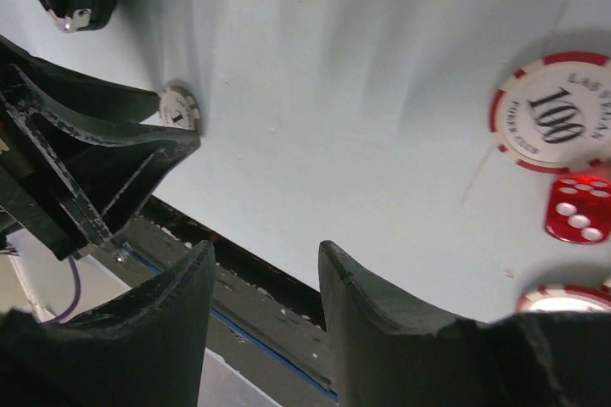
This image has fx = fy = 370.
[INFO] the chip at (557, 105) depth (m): 0.117
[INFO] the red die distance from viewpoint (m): 0.116
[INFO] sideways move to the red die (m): right by 0.103
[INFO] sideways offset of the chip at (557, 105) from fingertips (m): right by 0.095
